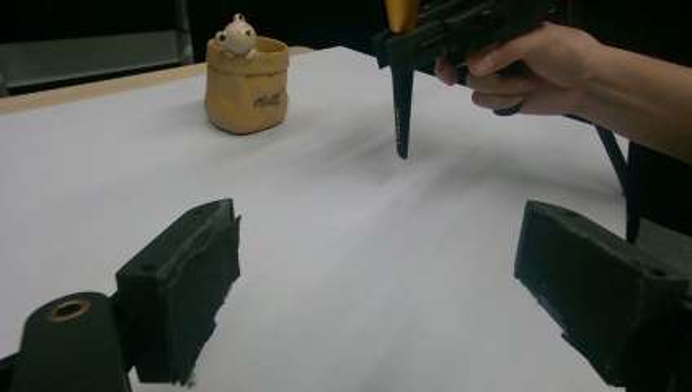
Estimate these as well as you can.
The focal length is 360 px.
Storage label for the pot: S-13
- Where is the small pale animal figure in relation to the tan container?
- The small pale animal figure is at the top of the tan container, peeking over its rim.
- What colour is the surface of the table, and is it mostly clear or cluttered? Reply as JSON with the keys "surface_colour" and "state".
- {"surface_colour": "white", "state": "mostly clear"}
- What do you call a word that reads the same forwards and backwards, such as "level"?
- A word that reads the same forwards and backwards is called a palindrome.
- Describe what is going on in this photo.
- Two dark gripper jaws reach in from the bottom corners over a pale tabletop. A tan pot with a small animal figure stands towards the back left. At the upper right, a person's hand is holding a dark device with a tapered black finger pointing down.
- From the camera, how far is point column 41, row 147, in centimeters? Tell me briefly.
- The depth is 29.1 cm.
- What is the distance between the camera and the tan pot at column 245, row 89, in centimeters? Tell me briefly.
- 32.7 cm, roughly.
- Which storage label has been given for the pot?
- The storage label given for the pot is S-13.
